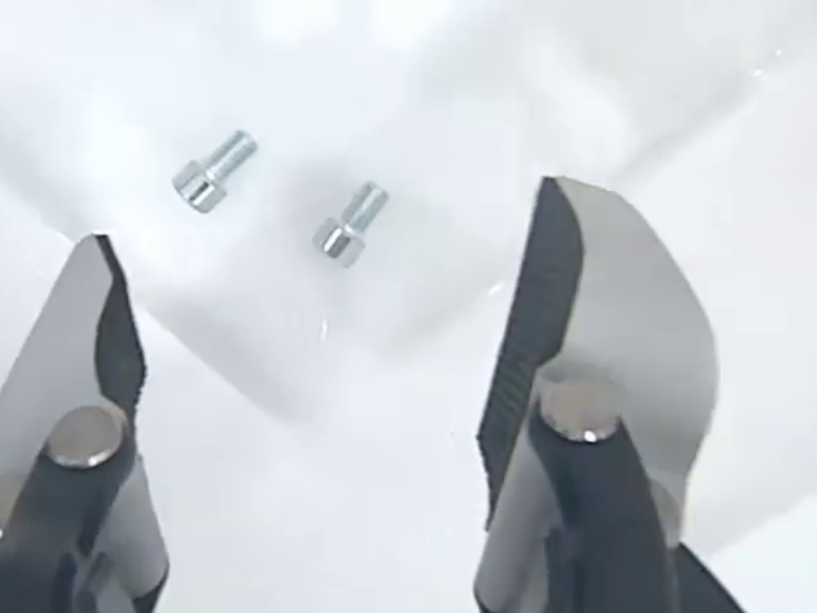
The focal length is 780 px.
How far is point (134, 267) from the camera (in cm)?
22.1
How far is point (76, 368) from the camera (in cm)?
9.7
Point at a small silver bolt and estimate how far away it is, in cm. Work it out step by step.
Position in the image: (201, 183)
Endpoints: (185, 201), (250, 136)
Span in the image = √((250 − 185)² + (201 − 136)²) = 92 px
Physical span ≈ 2.6 cm
Depth = focal length × physical span ÷ span in the image = 780 × 2.6 ÷ 92 = 22.0 cm
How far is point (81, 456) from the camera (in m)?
0.084
